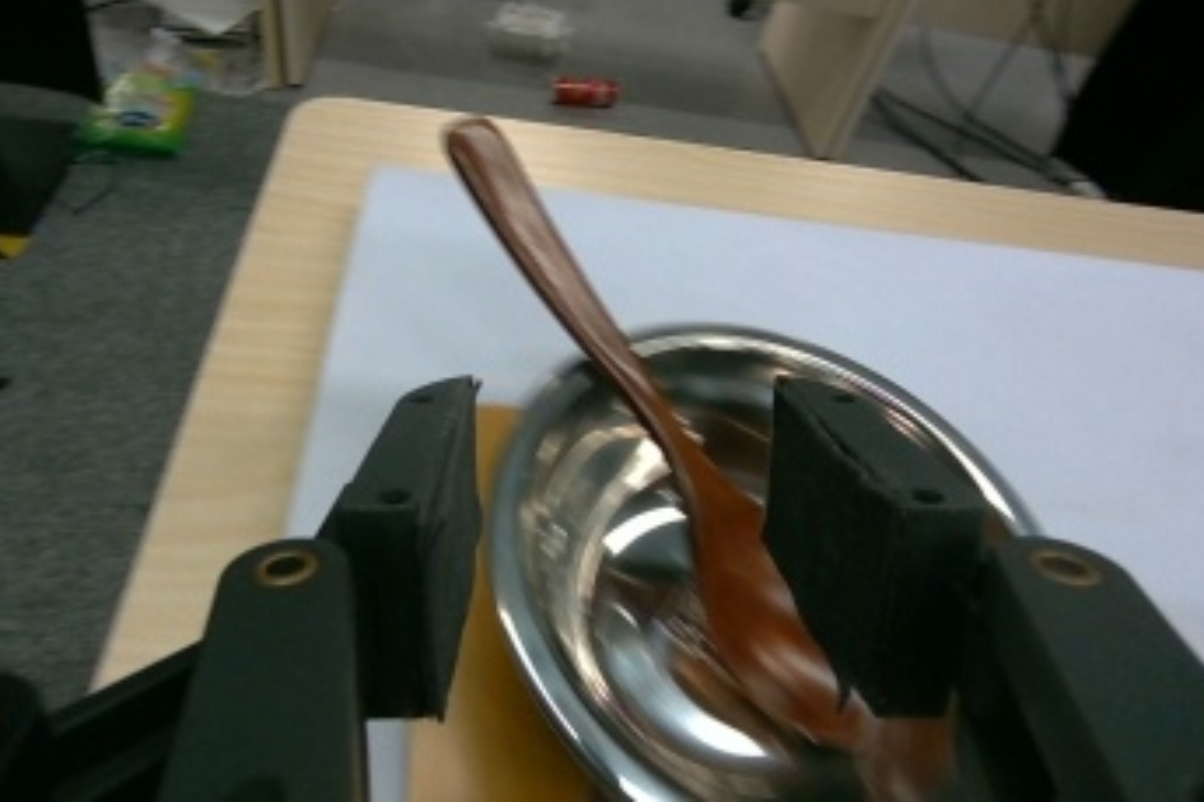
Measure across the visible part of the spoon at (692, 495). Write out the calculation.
Real size ≈ 17.1 cm
Edge pixels: (492, 123), (827, 745)
Apparent size = √((827 - 492)² + (745 - 123)²) = 706 px
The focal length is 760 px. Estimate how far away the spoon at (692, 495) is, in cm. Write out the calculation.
Depth = focal length · real size / apparent size = 760 · 17.1 / 706 = 18.4 cm
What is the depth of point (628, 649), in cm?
18.9
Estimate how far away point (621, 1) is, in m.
2.168
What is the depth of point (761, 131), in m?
1.809
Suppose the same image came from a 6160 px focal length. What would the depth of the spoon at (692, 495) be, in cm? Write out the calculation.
Depth = focal length · real size / apparent size = 6160 · 17.1 / 706 = 149.2 cm
